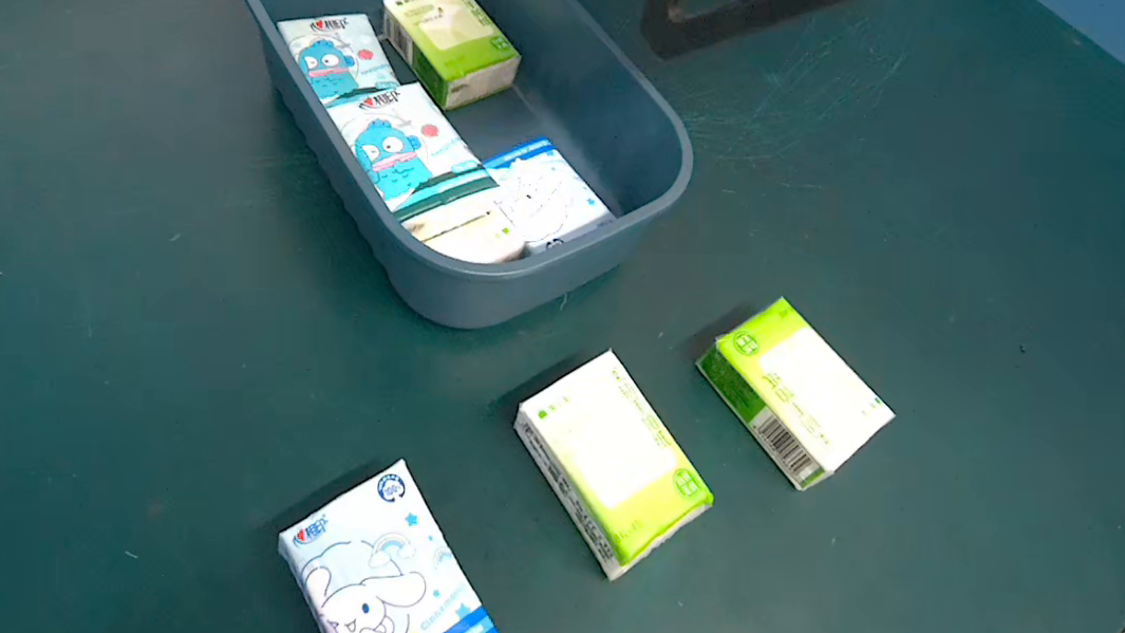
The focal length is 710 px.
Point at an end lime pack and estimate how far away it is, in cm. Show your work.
Location: (793, 395)
Edge pixels: (750, 428), (834, 352)
Apparent span = sqrt((834 - 750)^2 + (428 - 352)^2) = 113 px
Real span: about 5.3 cm
Distance from the camera = focal length * real span / apparent span = 710 * 5.3 / 113 = 33.3 cm
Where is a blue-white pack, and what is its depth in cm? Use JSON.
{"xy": [390, 598], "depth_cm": 24.4}
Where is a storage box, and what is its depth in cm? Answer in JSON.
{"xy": [484, 293], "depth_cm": 30.2}
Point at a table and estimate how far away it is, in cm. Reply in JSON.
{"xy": [45, 17], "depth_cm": 39.2}
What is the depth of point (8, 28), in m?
0.384
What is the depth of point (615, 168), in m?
0.393
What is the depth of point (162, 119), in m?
0.368
